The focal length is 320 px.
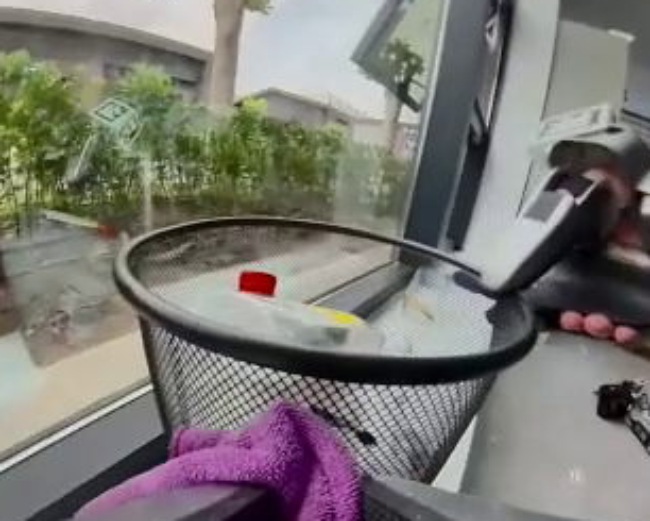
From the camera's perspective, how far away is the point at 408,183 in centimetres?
94.1

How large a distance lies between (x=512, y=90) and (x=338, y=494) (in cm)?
190.1

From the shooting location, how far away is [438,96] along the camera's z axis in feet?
2.844

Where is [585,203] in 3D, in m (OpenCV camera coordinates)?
(0.172, -0.045, 0.185)

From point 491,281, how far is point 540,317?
52mm

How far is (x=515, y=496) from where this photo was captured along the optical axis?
0.644 meters

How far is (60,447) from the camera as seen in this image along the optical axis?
188 millimetres

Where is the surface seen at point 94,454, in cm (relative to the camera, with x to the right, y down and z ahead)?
(-19.1, 15.2, 19.4)

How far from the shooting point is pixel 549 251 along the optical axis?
0.625 ft

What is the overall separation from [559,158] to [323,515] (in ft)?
0.883

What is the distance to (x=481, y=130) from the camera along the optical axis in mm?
1409

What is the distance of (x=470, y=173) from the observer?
1.601 meters

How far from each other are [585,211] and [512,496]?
0.861 meters

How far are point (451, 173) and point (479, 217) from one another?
0.857 metres

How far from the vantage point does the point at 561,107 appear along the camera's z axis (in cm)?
136.3

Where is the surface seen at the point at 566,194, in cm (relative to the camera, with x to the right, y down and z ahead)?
(16.2, -5.0, 19.3)

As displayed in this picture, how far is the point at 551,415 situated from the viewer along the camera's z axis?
949 millimetres

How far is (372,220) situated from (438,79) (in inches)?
18.60
